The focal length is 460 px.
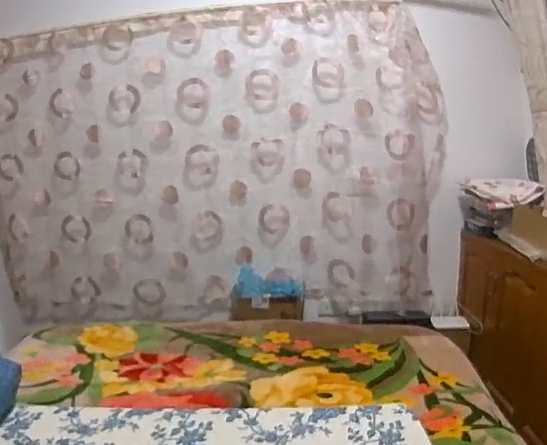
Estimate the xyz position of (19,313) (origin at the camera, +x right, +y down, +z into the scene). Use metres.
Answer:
(-1.352, 0.447, 2.188)

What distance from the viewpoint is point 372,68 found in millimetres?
2123

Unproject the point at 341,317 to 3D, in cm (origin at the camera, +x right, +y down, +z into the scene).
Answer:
(34.1, 45.0, 223.6)

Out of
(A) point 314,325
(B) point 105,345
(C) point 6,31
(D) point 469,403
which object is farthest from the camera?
(C) point 6,31

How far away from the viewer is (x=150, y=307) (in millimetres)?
2219

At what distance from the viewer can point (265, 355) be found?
4.380 feet

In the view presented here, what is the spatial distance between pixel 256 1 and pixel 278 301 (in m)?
1.428

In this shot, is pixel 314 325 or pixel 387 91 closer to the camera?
pixel 314 325

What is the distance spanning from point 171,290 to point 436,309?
4.472 ft

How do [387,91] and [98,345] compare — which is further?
[387,91]

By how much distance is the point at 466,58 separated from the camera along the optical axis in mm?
2150

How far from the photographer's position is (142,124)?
2.116 metres

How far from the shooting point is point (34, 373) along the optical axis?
3.654 feet

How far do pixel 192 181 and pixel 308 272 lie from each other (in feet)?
2.292

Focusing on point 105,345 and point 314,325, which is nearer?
point 105,345

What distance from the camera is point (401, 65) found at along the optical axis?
2.123 meters

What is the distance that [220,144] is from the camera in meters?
2.156

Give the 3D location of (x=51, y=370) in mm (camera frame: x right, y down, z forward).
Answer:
(-627, 406, 1157)

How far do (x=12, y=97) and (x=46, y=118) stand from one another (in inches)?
9.25

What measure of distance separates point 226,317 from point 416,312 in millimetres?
958

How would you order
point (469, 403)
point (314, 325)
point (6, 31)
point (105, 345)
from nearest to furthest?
point (469, 403) → point (105, 345) → point (314, 325) → point (6, 31)

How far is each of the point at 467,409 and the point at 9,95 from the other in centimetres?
234.5

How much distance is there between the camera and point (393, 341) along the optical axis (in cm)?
143.5
